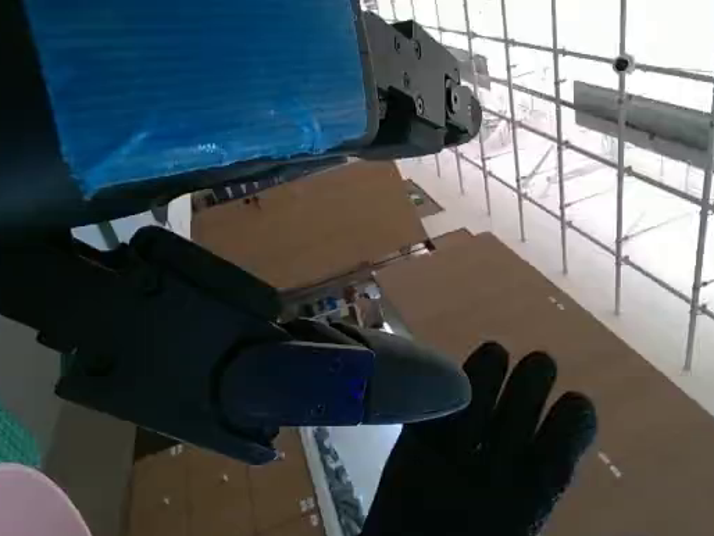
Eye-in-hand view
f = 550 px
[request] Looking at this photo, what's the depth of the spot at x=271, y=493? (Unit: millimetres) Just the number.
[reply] 2274
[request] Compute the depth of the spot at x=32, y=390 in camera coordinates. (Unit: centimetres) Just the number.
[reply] 201.6
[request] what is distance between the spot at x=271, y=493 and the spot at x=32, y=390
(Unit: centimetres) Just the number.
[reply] 98.7
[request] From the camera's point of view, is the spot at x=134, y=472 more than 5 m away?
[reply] Nope
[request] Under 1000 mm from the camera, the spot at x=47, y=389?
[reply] Nope
